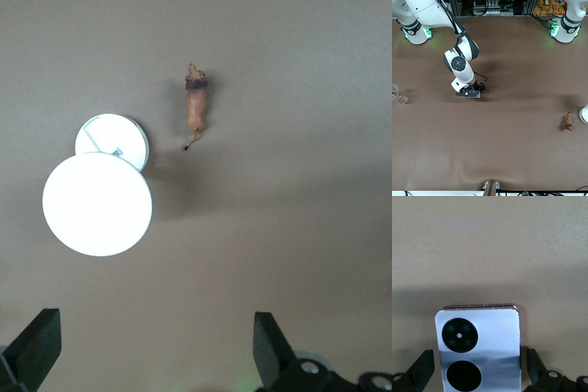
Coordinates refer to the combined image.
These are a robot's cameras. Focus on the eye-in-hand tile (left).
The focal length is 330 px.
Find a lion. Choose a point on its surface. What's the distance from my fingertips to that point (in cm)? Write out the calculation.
Where the fingertips would meet: pixel (157, 331), depth ≈ 16.4 cm
Lion: pixel (196, 101), depth ≈ 48.9 cm
Ahead = object depth - fingertip depth = 48.9 - 16.4 = 32.5 cm
Right of the fingertips ≈ 3.7 cm
Down from the fingertips ≈ -22.0 cm
Distance = √(ahead² + right² + down²) = √(32.5² + 3.7² + (-22.0)²) = 39.4 cm
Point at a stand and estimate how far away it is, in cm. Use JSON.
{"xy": [96, 204], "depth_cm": 35.5}
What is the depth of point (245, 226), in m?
0.59
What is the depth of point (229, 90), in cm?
54.0
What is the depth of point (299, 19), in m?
0.51
